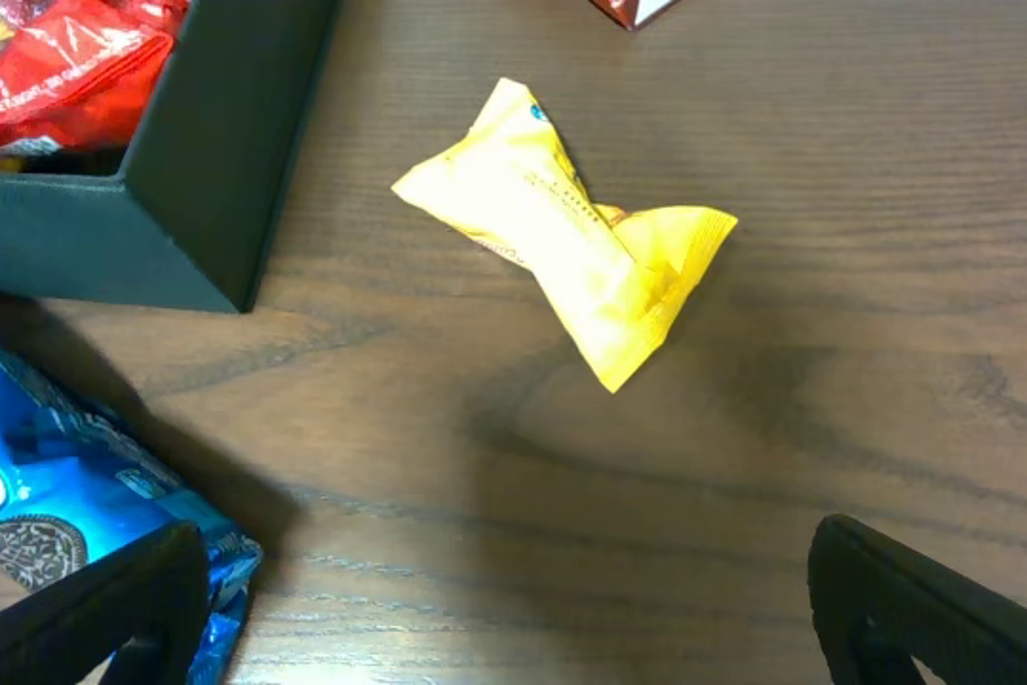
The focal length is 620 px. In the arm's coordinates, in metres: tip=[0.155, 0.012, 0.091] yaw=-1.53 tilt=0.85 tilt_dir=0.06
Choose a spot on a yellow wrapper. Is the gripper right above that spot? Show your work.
Yellow wrapper: pixel (615, 263)
Where the gripper would land: (507, 591)
Error right in the picture ≈ 0.034 m
Error up in the picture ≈ 0.091 m
Picture right, in the arm's axes = (cos(yaw), sin(yaw)) = (cos(-1.53), sin(-1.53)) = (0.041, -0.999)
Picture up, in the arm's axes = (-sin(yaw), cos(yaw)) = (0.999, 0.041)
Move = error right × picture right + error up × picture up = 0.034 × (0.041, -0.999) + 0.091 × (0.999, 0.041) = (0.092, -0.030) m
Goal = tip + move = (0.155, 0.012) + (0.092, -0.030) = (0.247, -0.018) m
Length of the move = √(0.092² + (-0.030)²) = 0.097 m
Lined up (within 0.02 m)? 0.097 ≥ 0.02, so no
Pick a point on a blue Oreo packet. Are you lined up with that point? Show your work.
Blue Oreo packet: pixel (23, 472)
Where the gripper would land: (507, 591)
Error right in the picture ≈ -0.130 m
Error up in the picture ≈ 0.027 m
Picture right, in the arm's axes = (cos(yaw), sin(yaw)) = (cos(-1.53), sin(-1.53)) = (0.041, -0.999)
Picture up, in the arm's axes = (-sin(yaw), cos(yaw)) = (0.999, 0.041)
Move = error right × picture right + error up × picture up = -0.130 × (0.041, -0.999) + 0.027 × (0.999, 0.041) = (0.022, 0.131) m
Goal = tip + move = (0.155, 0.012) + (0.022, 0.131) = (0.177, 0.143) m
Length of the move = √(0.022² + 0.131²) = 0.133 m
Lined up (within 0.02 m)? 0.133 ≥ 0.02, so no
